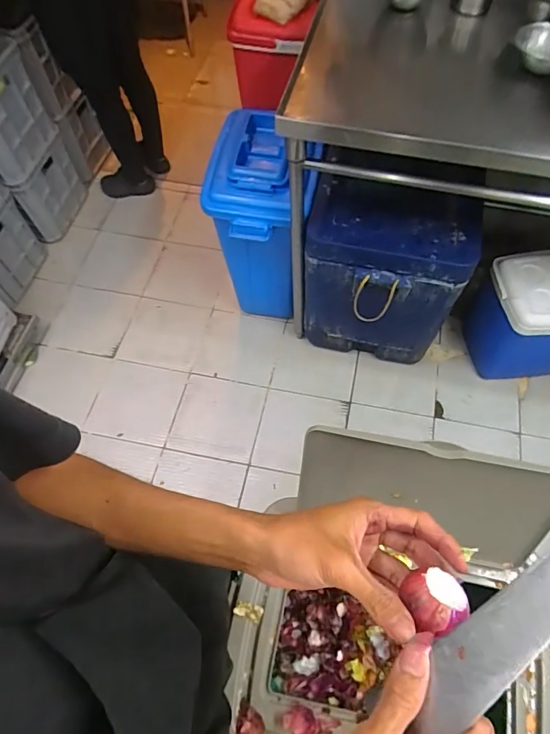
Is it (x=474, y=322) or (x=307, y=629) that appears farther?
(x=474, y=322)

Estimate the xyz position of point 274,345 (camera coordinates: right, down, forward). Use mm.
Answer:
(5, -69, 1653)

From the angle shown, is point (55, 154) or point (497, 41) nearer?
point (497, 41)

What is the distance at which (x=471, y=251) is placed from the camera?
111.4cm

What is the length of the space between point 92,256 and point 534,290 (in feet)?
5.521

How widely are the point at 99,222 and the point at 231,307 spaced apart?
2.477ft

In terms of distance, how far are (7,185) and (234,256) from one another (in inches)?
36.90

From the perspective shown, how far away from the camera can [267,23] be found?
1349mm

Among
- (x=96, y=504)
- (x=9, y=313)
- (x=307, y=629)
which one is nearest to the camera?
(x=96, y=504)

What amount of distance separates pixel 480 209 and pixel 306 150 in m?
0.463

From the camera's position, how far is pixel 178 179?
2039 millimetres

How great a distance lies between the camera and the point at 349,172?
104.5 cm

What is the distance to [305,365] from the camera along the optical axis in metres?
1.591

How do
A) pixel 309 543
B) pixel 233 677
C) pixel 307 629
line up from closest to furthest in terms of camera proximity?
pixel 309 543 → pixel 233 677 → pixel 307 629

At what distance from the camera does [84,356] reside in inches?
65.06

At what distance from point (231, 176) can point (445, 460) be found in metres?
1.007

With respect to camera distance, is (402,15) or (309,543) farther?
(402,15)

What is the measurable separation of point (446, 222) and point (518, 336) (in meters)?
0.439

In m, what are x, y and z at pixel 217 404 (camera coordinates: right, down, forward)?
(-0.199, 0.143, 1.557)

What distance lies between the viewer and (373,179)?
1.049 m

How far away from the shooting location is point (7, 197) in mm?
1689

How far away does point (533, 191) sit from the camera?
984 mm

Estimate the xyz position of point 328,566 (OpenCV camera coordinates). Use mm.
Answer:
(36, 133, 274)
